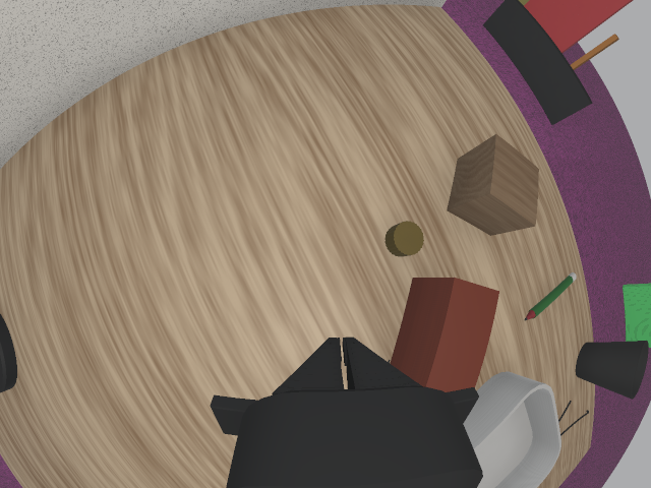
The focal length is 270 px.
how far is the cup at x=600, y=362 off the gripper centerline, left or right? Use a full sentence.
The sideways correction needed to align the end effector with the cup at x=600, y=362 is 33.2 cm to the right.

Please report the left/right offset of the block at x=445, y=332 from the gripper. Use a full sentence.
To line the gripper up with the block at x=445, y=332, it needs to move 6.0 cm to the right.

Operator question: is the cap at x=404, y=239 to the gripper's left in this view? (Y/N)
N

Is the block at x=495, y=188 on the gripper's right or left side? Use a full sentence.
Aligning the TCP with the block at x=495, y=188 requires a shift to the right.

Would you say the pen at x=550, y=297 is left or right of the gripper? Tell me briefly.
The pen at x=550, y=297 is positioned to the gripper's right.

